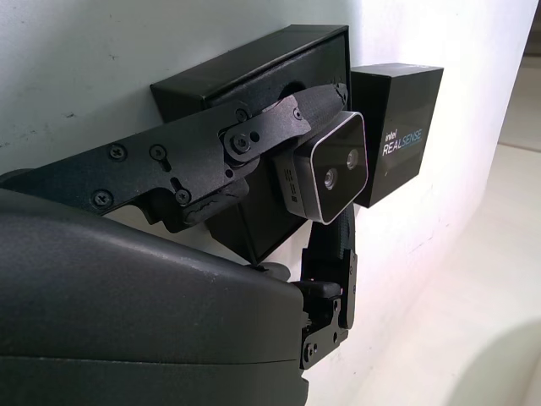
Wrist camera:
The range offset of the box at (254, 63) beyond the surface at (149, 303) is 7.4 cm.
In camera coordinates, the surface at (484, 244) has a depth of 94.9 cm.
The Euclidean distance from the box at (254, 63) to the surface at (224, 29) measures 3.5 cm.
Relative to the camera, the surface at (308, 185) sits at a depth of 13.0 cm.
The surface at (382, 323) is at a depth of 57.9 cm.
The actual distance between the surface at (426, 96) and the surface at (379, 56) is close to 4.9 cm.
